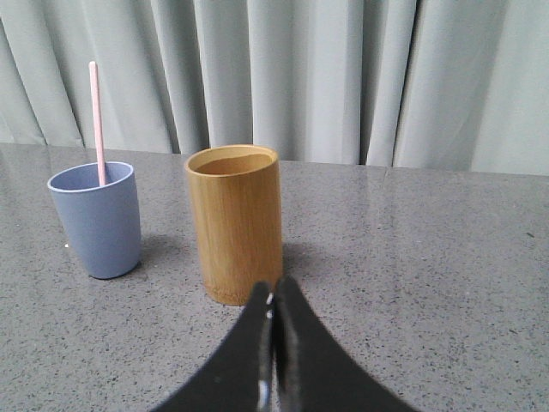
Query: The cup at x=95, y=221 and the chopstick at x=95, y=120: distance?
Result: 11.4 centimeters
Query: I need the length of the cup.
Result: 12.0 centimeters
